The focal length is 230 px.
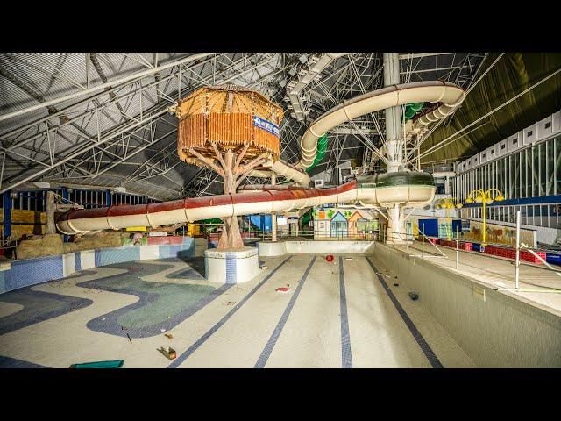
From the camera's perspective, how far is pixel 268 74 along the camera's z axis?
1580 cm

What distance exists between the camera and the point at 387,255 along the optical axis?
476 inches

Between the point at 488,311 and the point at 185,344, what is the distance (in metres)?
5.79

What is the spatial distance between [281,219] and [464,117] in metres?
19.6

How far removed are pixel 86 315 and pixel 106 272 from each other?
6.44 meters

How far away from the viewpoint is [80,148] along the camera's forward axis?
44.0ft

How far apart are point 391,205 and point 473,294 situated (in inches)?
374

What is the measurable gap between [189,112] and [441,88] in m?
11.7

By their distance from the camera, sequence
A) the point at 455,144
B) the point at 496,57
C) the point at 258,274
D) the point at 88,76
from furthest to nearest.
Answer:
the point at 455,144 → the point at 496,57 → the point at 258,274 → the point at 88,76

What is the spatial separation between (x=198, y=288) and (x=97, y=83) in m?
9.92

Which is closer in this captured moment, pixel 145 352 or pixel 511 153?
pixel 145 352

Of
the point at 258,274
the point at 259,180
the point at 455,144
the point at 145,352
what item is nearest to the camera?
the point at 145,352

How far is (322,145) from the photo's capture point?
1973 centimetres

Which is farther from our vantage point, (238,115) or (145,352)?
(238,115)

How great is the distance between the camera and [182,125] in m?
9.72

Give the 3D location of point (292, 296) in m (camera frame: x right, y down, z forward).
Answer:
(0.40, 2.94, 7.78)

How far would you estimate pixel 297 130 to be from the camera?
963 inches

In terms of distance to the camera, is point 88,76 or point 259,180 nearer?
point 88,76

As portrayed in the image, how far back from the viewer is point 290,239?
21281 millimetres

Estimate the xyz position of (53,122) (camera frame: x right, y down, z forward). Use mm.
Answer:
(-11105, -4301, 11156)

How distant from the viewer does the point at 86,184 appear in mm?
17234

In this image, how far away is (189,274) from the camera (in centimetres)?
1109

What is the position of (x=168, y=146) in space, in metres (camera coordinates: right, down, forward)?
(-9.25, -5.26, 18.91)
